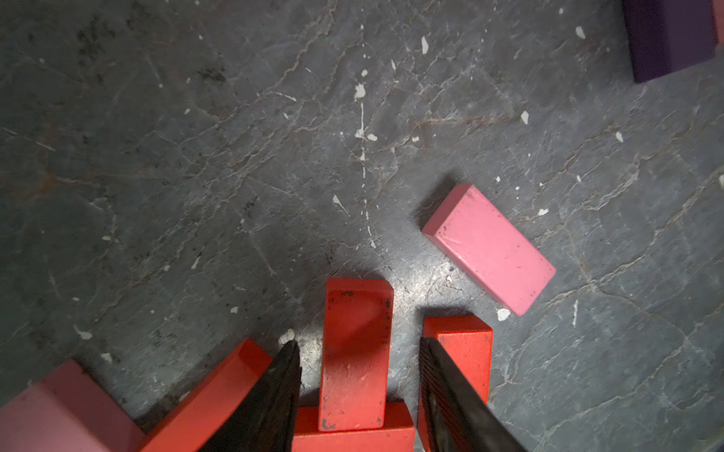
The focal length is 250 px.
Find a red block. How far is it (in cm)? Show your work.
Position in the image: (358, 311)
Edge pixels: (322, 353), (388, 357)
Apparent size = √((388 − 322)² + (357 − 353)²) = 66 px
Real size ≈ 2.8 cm
Distance from the camera = focal length × real size / apparent size = 250 × 2.8 / 66 = 10.6 cm
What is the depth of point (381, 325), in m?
0.11
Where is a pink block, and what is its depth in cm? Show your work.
Position in the image: (468, 228)
Edge pixels: (442, 203), (538, 294)
Apparent size = √((538 − 442)² + (294 − 203)²) = 132 px
Real size ≈ 6.0 cm
Distance from the camera = focal length × real size / apparent size = 250 × 6.0 / 132 = 11.4 cm
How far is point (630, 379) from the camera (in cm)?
14.2
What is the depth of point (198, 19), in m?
0.10
